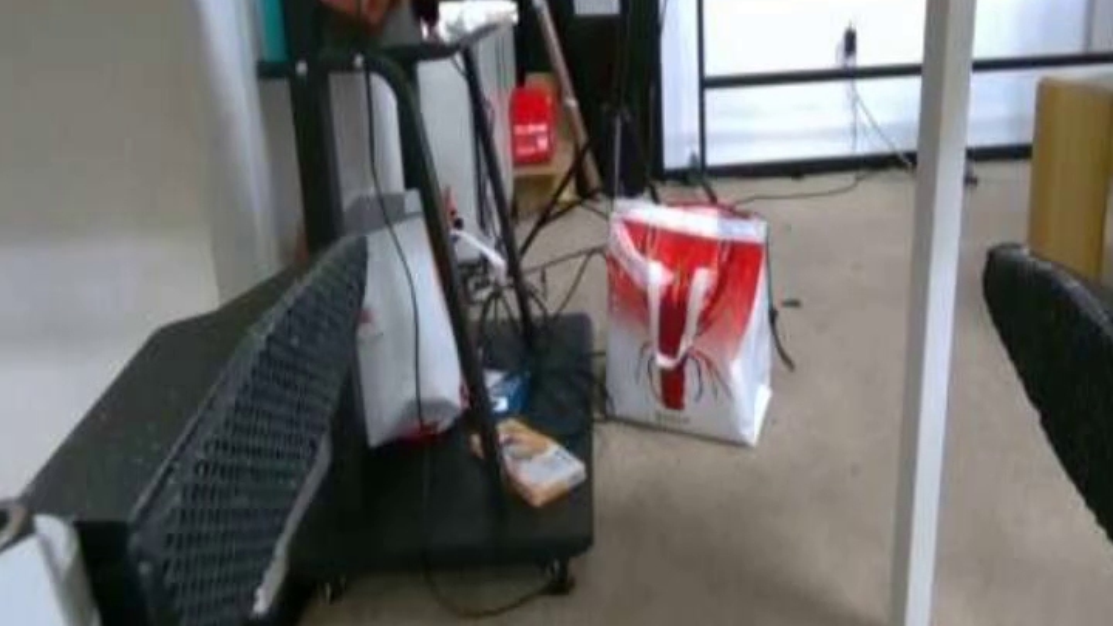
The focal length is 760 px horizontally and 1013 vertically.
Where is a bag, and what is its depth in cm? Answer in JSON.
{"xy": [685, 303], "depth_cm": 131.8}
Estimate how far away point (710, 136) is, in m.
2.987
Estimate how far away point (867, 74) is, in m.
2.726
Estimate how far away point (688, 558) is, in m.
1.107
